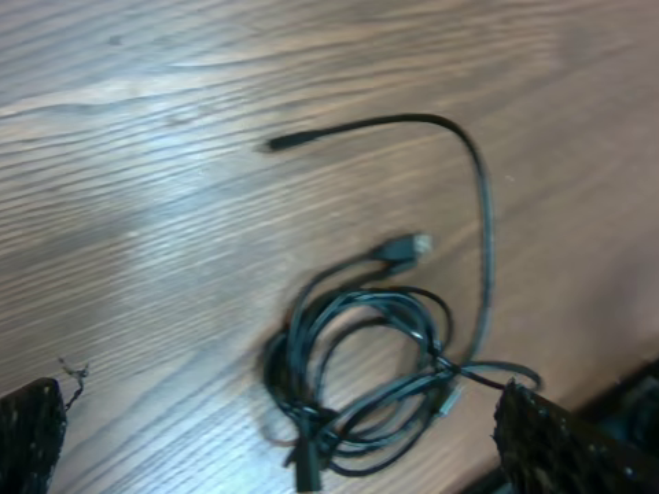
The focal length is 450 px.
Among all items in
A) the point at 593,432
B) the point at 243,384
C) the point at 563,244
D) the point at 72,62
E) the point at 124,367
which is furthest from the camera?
the point at 563,244

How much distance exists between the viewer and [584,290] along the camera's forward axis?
0.417 m

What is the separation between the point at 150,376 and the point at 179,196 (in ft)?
0.355

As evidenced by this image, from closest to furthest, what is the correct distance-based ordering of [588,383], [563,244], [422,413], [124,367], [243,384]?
[124,367] → [243,384] → [422,413] → [563,244] → [588,383]

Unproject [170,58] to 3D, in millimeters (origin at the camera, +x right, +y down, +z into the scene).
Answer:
(-91, -108, 246)

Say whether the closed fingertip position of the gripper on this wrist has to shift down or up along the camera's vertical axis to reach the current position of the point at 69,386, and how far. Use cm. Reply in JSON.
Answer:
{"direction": "down", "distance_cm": 4.5}

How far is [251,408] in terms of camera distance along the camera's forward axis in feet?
0.941

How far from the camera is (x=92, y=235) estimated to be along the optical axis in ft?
0.773

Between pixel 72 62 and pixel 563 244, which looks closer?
pixel 72 62

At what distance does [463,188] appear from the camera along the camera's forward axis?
1.141ft

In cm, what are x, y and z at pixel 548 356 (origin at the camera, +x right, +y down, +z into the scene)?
(18.8, 9.5, 40.4)

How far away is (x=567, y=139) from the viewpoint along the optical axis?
1.285 feet

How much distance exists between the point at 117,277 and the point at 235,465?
0.144m

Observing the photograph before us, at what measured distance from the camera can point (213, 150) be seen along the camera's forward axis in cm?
26.2

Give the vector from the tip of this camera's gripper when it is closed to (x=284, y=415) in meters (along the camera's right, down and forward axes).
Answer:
(-0.020, 0.079, 0.203)

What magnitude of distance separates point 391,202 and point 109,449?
0.239 m

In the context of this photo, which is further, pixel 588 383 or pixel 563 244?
pixel 588 383

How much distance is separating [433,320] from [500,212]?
0.349 feet

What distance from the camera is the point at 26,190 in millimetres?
219

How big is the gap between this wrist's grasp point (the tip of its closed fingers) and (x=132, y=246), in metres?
0.186

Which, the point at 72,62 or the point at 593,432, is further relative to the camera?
the point at 72,62

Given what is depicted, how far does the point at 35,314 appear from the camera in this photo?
22.6 centimetres

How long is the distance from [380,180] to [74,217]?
0.196 metres

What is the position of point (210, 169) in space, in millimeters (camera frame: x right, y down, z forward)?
(-72, -46, 262)

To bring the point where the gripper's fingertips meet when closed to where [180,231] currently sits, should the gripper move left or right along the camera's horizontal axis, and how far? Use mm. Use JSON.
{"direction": "left", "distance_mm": 78}

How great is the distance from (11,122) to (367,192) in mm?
214

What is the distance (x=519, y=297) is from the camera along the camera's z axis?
0.383 meters
